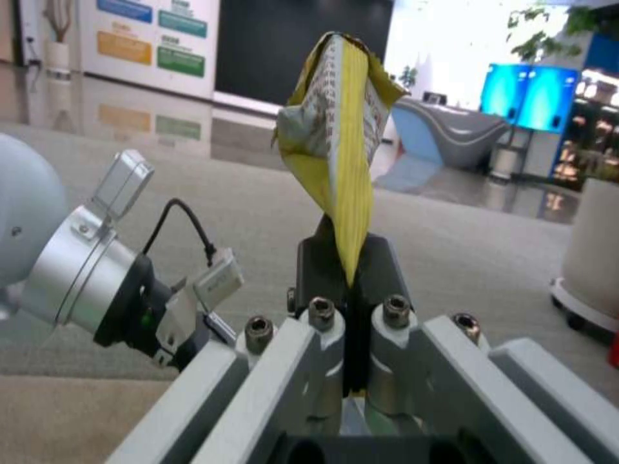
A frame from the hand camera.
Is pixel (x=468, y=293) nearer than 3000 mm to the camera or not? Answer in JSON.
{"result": true}
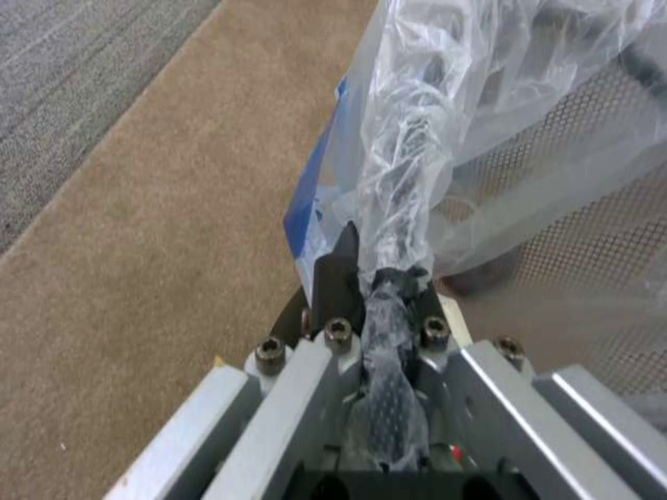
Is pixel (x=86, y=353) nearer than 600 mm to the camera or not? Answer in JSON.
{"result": true}
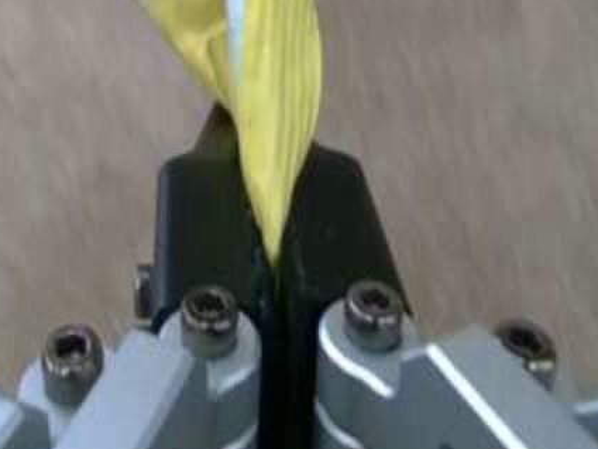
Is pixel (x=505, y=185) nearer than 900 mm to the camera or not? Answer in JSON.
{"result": true}
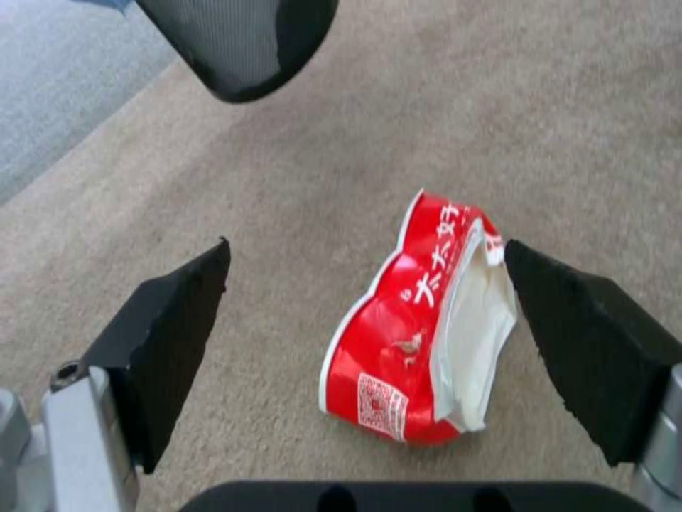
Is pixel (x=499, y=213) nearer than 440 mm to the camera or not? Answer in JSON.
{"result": true}
